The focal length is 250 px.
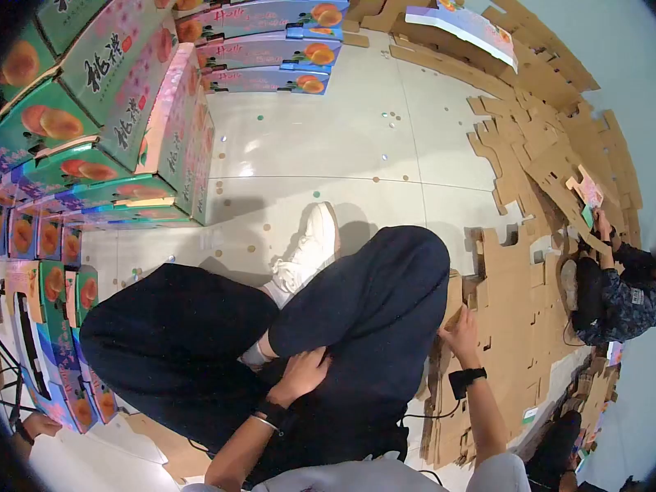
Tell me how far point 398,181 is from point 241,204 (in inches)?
15.55

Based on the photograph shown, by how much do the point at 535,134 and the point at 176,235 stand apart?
4.824 ft

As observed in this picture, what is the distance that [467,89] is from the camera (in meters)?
0.759

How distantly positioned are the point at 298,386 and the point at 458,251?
53.7cm

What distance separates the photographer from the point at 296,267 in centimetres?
46.8

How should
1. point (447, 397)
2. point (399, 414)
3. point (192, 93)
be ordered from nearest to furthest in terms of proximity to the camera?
point (192, 93), point (399, 414), point (447, 397)

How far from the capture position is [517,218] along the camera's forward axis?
0.718 meters

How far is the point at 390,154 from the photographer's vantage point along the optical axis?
24.76 inches

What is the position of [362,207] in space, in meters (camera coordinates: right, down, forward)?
(0.081, -0.093, 0.596)

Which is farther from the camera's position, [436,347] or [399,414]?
[436,347]

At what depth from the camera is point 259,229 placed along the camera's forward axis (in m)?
0.539

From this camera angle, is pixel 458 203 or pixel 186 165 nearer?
pixel 186 165

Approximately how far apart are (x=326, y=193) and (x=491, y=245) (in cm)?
49.2

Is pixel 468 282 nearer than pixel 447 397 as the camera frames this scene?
No

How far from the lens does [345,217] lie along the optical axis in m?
0.587

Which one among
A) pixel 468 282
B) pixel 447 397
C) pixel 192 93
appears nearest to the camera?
pixel 192 93

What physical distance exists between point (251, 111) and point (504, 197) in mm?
848

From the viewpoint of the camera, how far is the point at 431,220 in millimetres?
631

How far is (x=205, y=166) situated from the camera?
0.490 m

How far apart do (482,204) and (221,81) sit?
84.4cm

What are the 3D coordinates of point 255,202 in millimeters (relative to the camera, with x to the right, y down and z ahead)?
(-163, -96, 541)

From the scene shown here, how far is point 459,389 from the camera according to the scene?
0.431m

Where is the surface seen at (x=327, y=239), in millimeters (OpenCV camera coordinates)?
(-1, -13, 468)
